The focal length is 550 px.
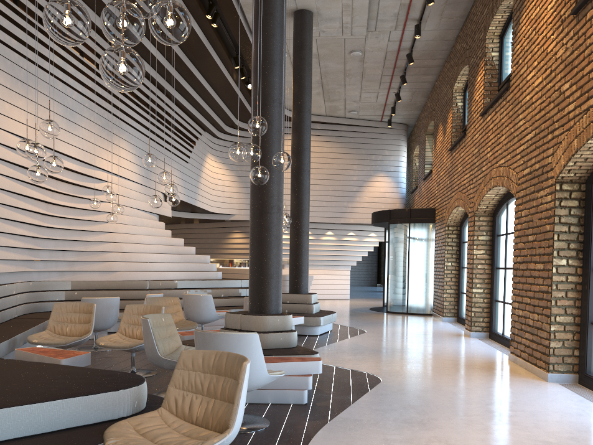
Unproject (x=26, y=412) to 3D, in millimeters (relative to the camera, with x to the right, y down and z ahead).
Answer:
(-1334, 936, 2614)

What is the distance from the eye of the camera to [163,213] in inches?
500

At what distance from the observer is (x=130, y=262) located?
34.3 feet

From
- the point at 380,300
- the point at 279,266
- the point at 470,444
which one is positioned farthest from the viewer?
the point at 380,300

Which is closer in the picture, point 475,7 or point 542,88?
point 542,88

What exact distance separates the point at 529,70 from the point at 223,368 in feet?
19.9

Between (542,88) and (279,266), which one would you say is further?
(542,88)

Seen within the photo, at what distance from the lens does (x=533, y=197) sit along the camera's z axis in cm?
679

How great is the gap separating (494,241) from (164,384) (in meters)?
6.51

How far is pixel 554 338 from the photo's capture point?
19.6ft

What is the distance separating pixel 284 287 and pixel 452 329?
817 centimetres

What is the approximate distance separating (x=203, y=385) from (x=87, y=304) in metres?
4.05

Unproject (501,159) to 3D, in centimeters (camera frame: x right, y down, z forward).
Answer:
(304, -92, 830)

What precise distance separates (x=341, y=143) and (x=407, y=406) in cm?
1476

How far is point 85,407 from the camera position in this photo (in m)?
2.81

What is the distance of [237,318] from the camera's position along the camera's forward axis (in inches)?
233

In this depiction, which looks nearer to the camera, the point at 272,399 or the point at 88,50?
the point at 272,399

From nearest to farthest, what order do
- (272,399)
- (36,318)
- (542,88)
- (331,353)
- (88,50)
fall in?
(272,399), (542,88), (331,353), (36,318), (88,50)

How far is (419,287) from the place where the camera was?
14164 millimetres

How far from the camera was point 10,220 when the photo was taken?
7.73 meters

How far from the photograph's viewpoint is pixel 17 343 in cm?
640

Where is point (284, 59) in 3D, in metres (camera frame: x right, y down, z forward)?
(-0.13, -1.78, 6.30)

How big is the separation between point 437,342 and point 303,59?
5733 mm
